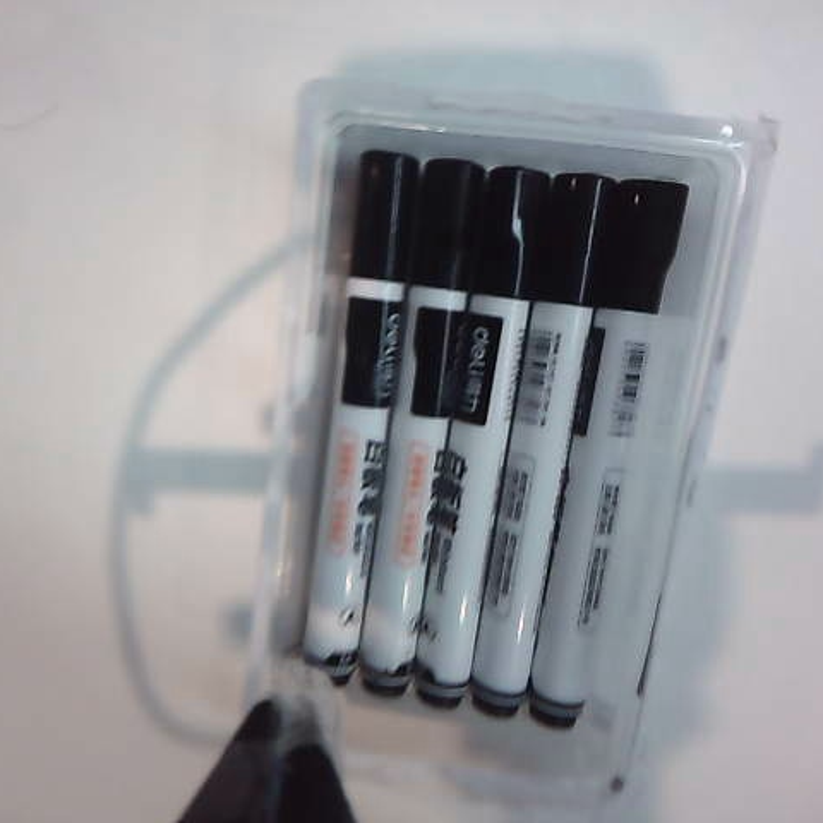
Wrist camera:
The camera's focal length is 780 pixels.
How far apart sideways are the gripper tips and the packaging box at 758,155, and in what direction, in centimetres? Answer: Right by 10.7 centimetres
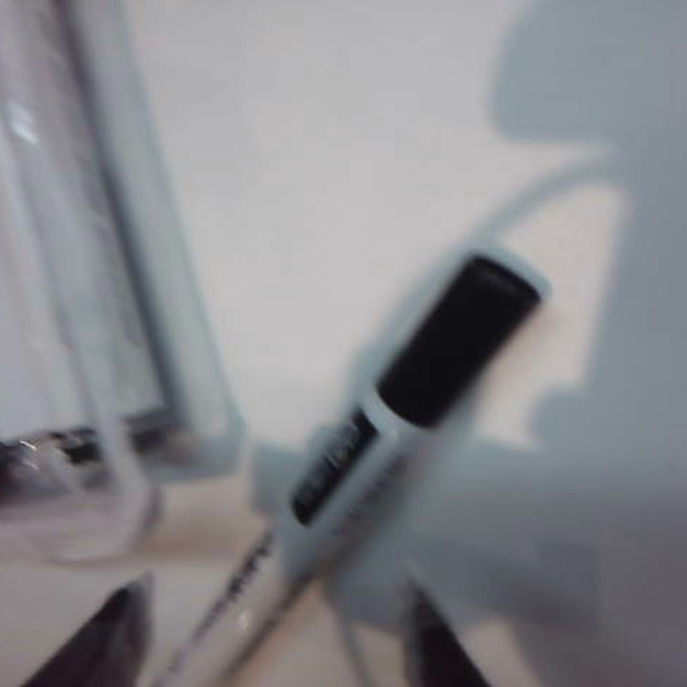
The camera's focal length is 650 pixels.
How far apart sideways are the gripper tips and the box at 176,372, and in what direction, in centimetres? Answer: Left by 3.3 centimetres
